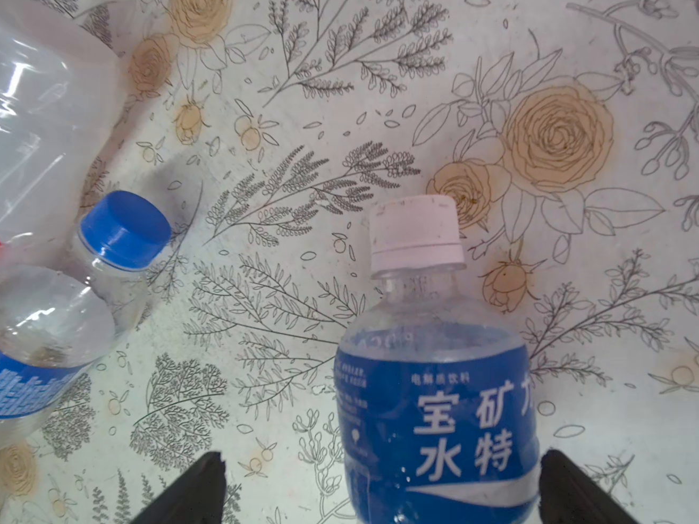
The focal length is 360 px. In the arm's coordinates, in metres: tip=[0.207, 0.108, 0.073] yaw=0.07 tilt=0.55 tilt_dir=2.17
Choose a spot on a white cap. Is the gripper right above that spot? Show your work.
White cap: at (412, 226)
Spot straight below the gripper: (381, 471)
Error right in the image ~ 0.005 m
Error up in the image ~ 0.064 m
Image right, in the arm's axes = (cos(yaw), sin(yaw)) = (cos(0.07), sin(0.07)) = (0.998, 0.070)
Image up, in the arm's axes = (-sin(yaw), cos(yaw)) = (-0.070, 0.998)
Move = error right * image right + error up * image up = 0.005 * (0.998, 0.070) + 0.064 * (-0.070, 0.998) = (0.001, 0.064) m
Goal = tip + move = (0.207, 0.108) + (0.001, 0.064) = (0.208, 0.172) m
Length of the move = sqrt(0.001**2 + 0.064**2) = 0.064 m
Lined up (within 0.02 m)? 0.064 >= 0.02, so no
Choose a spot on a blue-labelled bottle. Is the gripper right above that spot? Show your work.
Blue-labelled bottle: at (433, 374)
Spot straight below the gripper: (381, 471)
Error right in the image ~ 0.014 m
Error up in the image ~ 0.025 m
Image right, in the arm's axes = (cos(yaw), sin(yaw)) = (cos(0.07), sin(0.07)) = (0.998, 0.070)
Image up, in the arm's axes = (-sin(yaw), cos(yaw)) = (-0.070, 0.998)
Move = error right * image right + error up * image up = 0.014 * (0.998, 0.070) + 0.025 * (-0.070, 0.998) = (0.012, 0.026) m
Goal = tip + move = (0.207, 0.108) + (0.012, 0.026) = (0.219, 0.134) m
Length of the move = sqrt(0.012**2 + 0.026**2) = 0.029 m
Lined up (within 0.02 m)? 0.029 >= 0.02, so no
